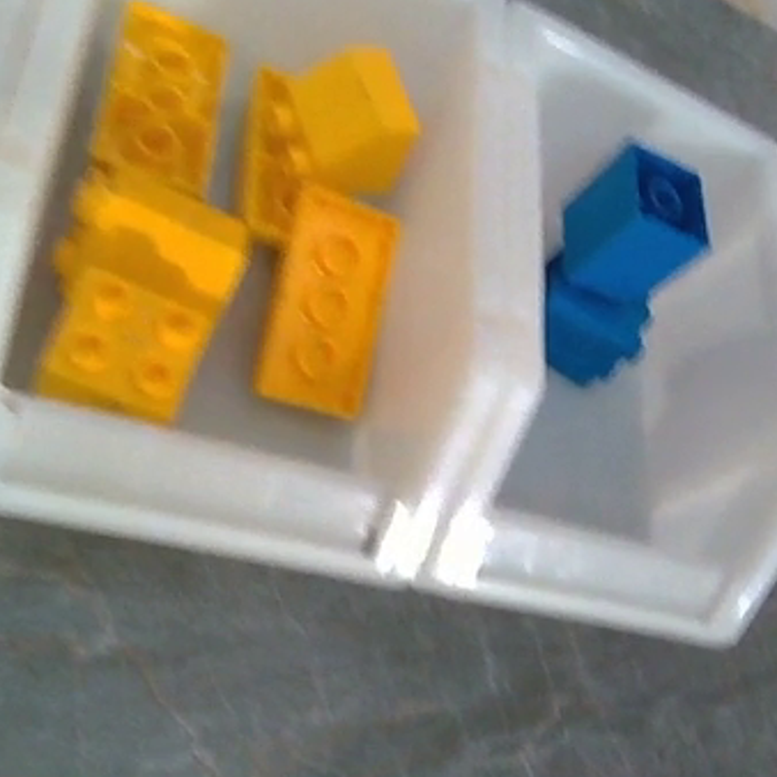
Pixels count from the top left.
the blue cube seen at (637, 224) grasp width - 5.3 centimeters
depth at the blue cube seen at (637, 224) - 28.2 centimeters
